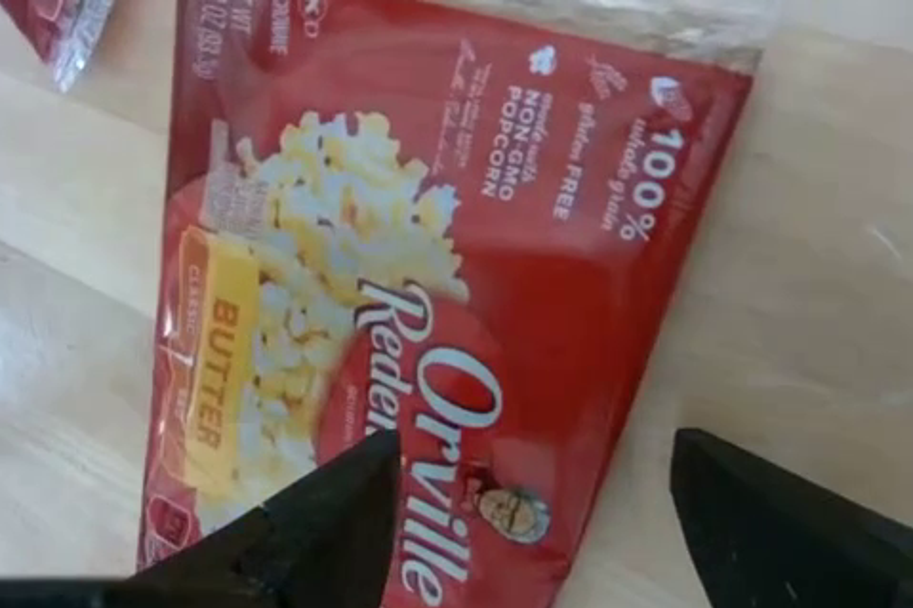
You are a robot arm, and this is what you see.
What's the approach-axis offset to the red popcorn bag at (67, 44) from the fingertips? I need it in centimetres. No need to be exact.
6 cm
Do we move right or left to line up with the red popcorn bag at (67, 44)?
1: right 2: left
2
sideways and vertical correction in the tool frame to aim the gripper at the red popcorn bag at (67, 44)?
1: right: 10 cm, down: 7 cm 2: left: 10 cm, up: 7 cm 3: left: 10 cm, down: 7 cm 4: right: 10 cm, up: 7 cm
2
